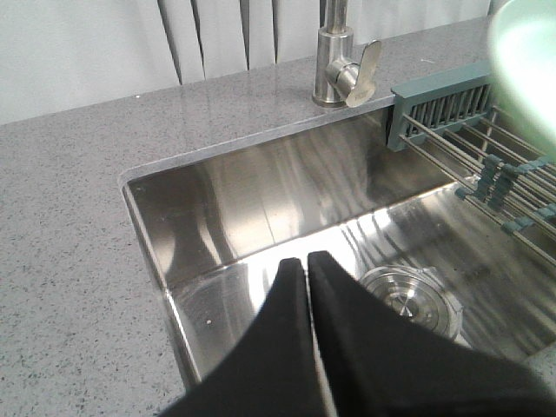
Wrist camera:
Pixel (520, 34) and pixel (175, 241): which of them is farther from the lens? Format: JSON -> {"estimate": "pixel (175, 241)"}
Pixel (98, 321) and pixel (354, 25): which of them is farther from the lens? Format: JSON -> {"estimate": "pixel (354, 25)"}
Pixel (325, 190) and pixel (115, 150): which of them is farther from the lens? Format: JSON -> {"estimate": "pixel (325, 190)"}
Find the depth of pixel (412, 245). Report lengths in mm. Format: JSON -> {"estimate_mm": 631}
